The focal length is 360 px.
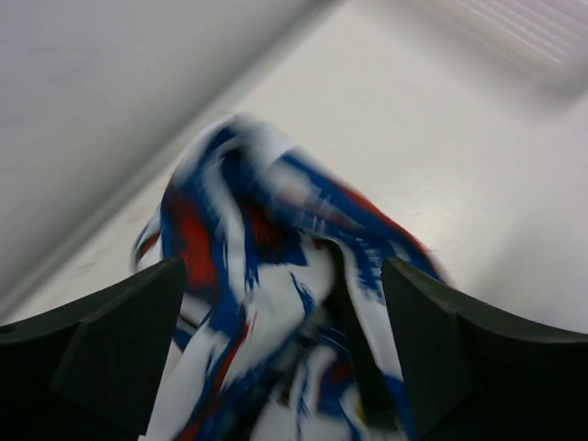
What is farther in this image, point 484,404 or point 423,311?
point 423,311

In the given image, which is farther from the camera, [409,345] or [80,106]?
[80,106]

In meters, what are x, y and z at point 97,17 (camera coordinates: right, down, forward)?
(-0.149, -0.155, 0.268)

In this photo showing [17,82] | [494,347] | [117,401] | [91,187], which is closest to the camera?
[494,347]

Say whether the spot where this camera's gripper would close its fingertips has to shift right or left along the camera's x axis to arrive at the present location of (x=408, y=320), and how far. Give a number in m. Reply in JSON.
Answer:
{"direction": "right", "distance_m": 0.042}

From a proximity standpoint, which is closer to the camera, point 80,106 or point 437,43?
point 80,106

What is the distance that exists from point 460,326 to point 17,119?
0.33m

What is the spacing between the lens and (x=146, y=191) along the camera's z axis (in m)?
0.42

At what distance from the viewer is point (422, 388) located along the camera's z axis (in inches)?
4.13

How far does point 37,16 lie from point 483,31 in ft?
1.50

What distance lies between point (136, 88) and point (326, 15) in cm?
27.6

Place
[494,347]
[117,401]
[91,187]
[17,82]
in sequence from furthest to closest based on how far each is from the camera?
1. [91,187]
2. [17,82]
3. [117,401]
4. [494,347]

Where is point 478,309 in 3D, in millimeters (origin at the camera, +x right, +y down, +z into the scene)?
(45, 21, 89)

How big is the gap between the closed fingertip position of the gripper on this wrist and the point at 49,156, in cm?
27.4

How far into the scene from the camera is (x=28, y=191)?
315mm

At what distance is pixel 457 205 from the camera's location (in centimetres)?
37.6

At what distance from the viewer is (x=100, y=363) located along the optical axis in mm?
87

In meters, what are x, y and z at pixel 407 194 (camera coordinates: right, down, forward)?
(0.118, -0.032, 0.385)

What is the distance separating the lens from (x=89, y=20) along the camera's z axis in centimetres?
26.5

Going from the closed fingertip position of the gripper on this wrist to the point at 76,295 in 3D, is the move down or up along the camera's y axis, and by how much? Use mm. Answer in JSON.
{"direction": "down", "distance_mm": 60}

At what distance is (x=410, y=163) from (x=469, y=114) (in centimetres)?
9.4

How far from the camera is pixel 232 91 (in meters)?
0.44

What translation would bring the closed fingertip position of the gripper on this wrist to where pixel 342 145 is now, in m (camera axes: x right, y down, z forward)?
(0.057, -0.106, 0.260)

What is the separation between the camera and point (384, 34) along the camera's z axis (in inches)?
17.79

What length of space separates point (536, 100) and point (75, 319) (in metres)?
0.48

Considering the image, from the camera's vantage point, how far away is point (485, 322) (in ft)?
0.26

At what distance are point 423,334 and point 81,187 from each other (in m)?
0.37
